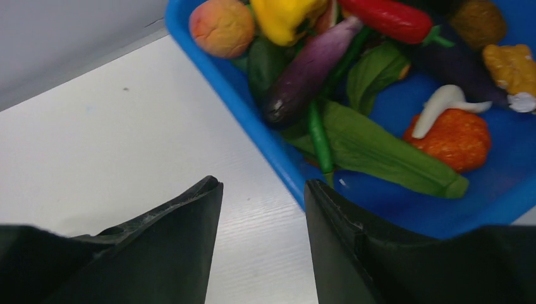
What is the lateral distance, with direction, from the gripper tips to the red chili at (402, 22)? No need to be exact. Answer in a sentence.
Centering the tool tip on the red chili at (402, 22) calls for a sideways translation of 13 cm right.
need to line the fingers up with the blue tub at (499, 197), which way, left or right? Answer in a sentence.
Aligning the TCP with the blue tub at (499, 197) requires a shift to the right.
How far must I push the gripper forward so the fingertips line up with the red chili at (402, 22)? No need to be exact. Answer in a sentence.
The forward distance from the fingertips along the gripper's pointing direction to the red chili at (402, 22) is 16 cm.
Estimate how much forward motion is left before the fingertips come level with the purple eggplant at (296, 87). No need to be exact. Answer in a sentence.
For the fingertips to be even with the purple eggplant at (296, 87), the arm must advance 13 cm.
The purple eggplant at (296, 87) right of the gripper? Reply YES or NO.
YES
